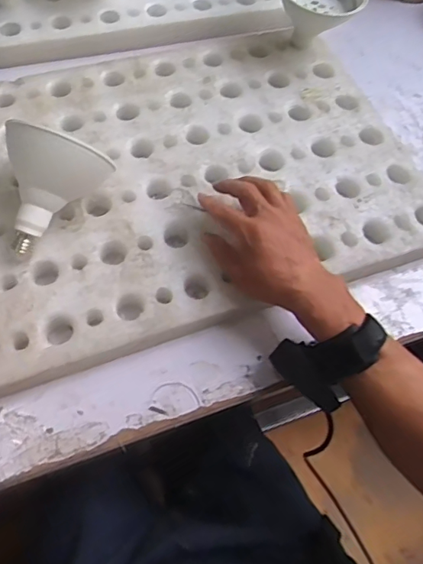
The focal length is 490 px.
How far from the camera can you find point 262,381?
517mm

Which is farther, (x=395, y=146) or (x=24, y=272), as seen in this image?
(x=395, y=146)

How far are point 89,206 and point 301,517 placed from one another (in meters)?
0.411

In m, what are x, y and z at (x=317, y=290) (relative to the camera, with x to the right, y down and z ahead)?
(0.094, 0.004, 0.465)

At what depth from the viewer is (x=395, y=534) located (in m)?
1.286

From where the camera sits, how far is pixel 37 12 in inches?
25.18

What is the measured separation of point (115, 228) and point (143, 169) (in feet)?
0.290

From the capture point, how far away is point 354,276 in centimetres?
55.6

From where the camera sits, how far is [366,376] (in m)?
0.464

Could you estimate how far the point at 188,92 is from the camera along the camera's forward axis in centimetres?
62.4

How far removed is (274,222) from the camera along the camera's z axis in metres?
0.469

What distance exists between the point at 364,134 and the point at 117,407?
0.455 m

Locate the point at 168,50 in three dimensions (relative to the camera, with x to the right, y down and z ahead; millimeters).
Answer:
(-60, -325, 651)

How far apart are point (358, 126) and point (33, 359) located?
486mm

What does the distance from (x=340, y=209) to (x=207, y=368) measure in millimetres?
234

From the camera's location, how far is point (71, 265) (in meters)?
0.501

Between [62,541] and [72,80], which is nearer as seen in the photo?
[62,541]

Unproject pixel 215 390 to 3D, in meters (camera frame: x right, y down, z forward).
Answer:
(0.002, 0.101, 0.504)

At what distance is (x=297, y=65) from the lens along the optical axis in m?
0.686

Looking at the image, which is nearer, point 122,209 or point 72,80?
point 122,209

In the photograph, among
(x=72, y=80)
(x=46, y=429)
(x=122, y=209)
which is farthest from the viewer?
(x=72, y=80)

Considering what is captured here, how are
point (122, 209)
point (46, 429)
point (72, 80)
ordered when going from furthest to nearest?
point (72, 80)
point (122, 209)
point (46, 429)

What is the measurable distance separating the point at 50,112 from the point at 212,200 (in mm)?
244
